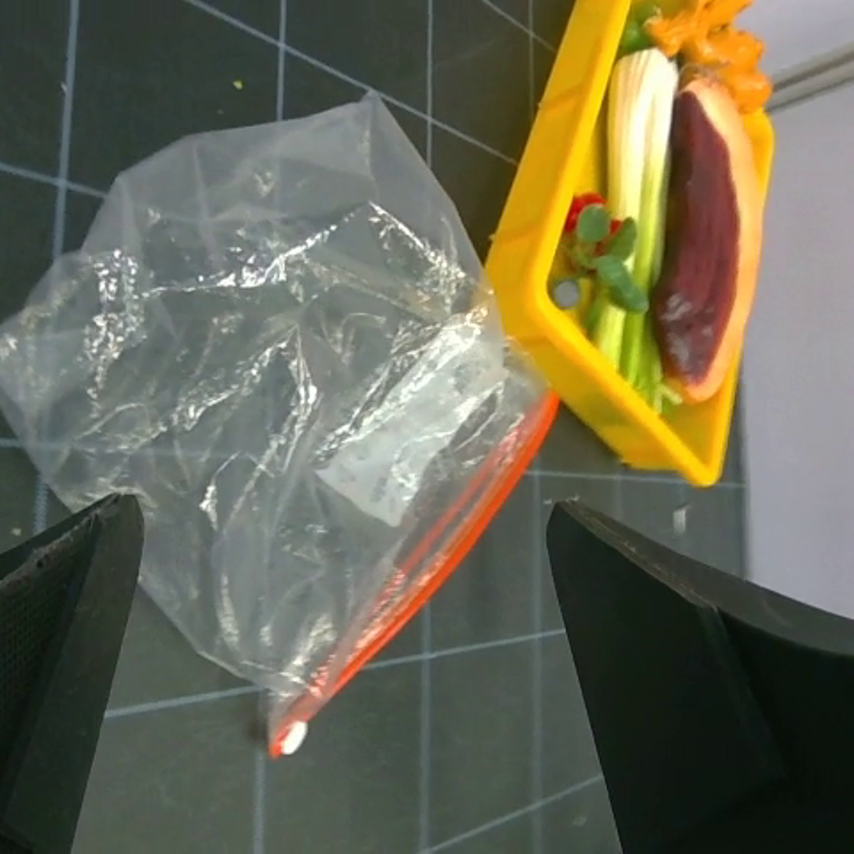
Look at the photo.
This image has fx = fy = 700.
the yellow tray distance from lens: 42.7 cm.
longest extent of the food near x=705, y=289: 25.1 cm.
viewer distance to the food near x=705, y=289: 51.9 cm.
